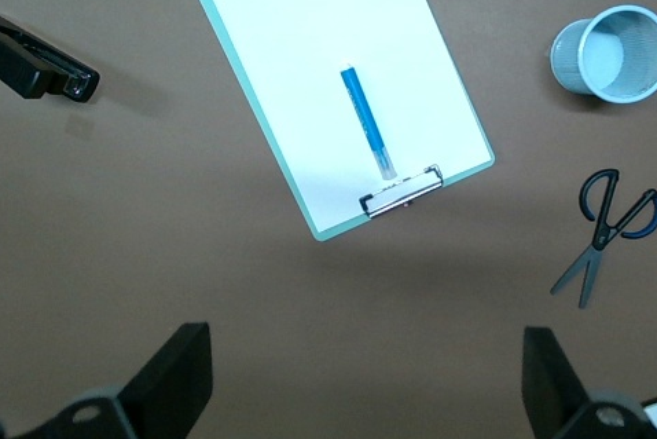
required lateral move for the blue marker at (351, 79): left
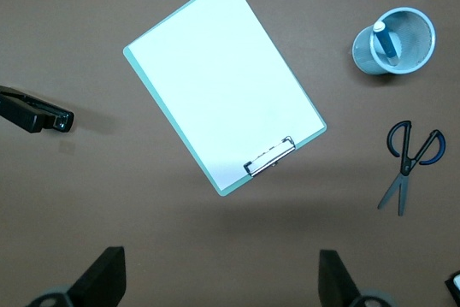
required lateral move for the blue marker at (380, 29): right
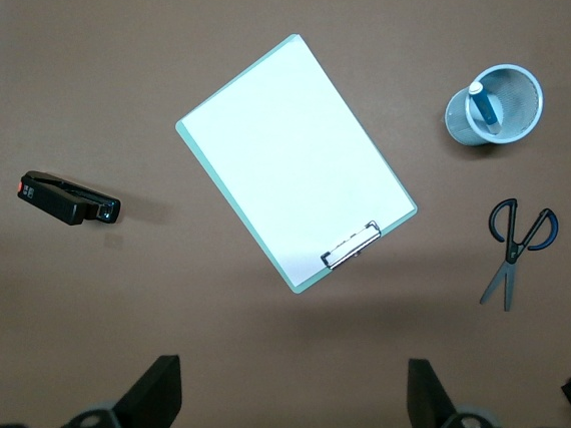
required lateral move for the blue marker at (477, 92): right
